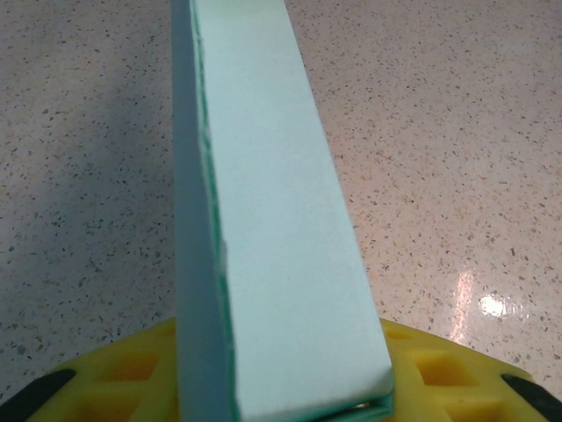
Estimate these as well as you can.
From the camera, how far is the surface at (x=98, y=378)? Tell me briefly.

Around 6.5 centimeters.

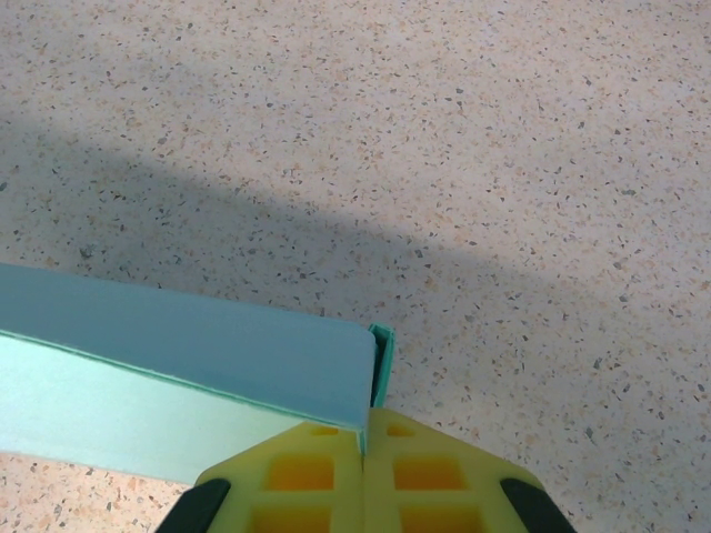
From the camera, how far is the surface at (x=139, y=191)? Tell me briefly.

Around 22.9 centimeters.

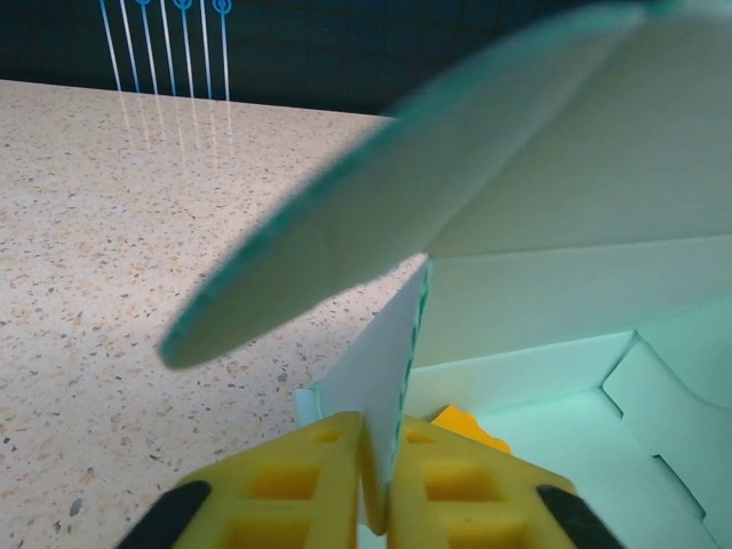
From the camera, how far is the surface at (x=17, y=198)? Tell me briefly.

Around 28.1 centimeters.

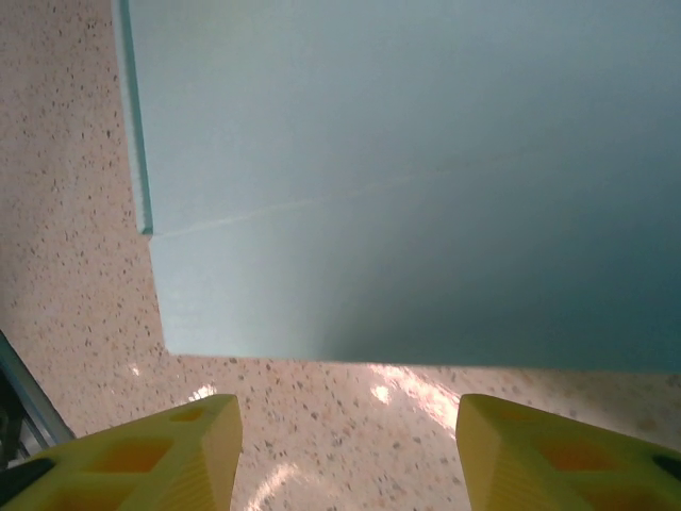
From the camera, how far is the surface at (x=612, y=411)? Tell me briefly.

Around 10.3 centimeters.

